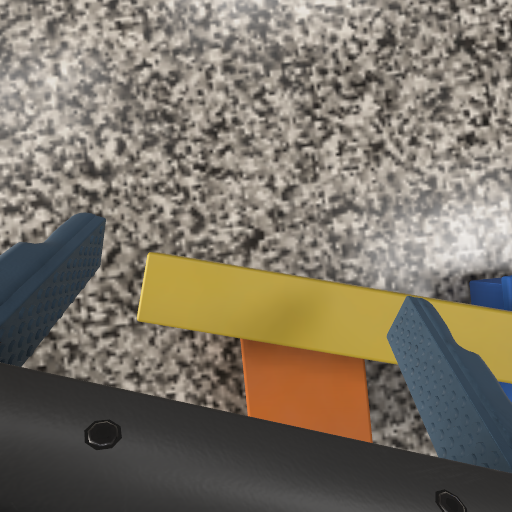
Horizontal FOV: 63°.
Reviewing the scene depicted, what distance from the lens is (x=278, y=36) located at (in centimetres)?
30.2

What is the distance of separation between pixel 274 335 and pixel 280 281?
0.03 meters

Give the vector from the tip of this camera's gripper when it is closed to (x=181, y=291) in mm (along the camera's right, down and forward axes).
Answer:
(-39, 10, 69)

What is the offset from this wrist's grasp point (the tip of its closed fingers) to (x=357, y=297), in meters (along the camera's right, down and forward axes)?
(0.055, 0.013, 0.069)

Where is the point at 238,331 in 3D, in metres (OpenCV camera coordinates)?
(-0.009, 0.040, 0.221)

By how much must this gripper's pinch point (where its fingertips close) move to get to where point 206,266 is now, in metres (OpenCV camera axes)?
(-0.026, -0.003, 0.069)

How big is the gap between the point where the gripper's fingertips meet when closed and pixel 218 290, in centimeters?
7.2

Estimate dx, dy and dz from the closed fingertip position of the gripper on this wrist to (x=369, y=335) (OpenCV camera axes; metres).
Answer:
(0.061, 0.033, 0.069)

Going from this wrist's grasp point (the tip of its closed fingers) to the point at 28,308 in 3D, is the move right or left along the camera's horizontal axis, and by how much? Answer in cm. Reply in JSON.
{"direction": "left", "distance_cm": 5.3}

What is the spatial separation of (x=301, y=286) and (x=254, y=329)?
0.03 meters

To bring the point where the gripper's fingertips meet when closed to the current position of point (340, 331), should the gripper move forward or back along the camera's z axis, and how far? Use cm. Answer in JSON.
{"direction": "forward", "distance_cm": 6.9}

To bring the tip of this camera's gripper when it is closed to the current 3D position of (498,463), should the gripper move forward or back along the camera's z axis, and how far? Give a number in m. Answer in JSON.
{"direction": "back", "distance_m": 0.060}

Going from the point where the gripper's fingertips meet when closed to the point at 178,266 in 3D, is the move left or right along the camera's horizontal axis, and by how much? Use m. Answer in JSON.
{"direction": "left", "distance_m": 0.041}

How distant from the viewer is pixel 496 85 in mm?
302

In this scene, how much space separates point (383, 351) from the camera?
0.22m

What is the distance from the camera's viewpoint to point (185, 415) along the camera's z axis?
61 mm

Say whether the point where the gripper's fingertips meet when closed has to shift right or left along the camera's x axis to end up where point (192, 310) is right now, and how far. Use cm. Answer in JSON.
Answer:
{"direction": "left", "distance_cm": 3.4}

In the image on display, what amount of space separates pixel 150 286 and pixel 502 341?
190 mm

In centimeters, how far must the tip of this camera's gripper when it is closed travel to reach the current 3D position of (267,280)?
6.9

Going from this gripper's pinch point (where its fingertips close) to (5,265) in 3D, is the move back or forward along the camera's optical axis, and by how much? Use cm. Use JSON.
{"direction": "back", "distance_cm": 5.0}
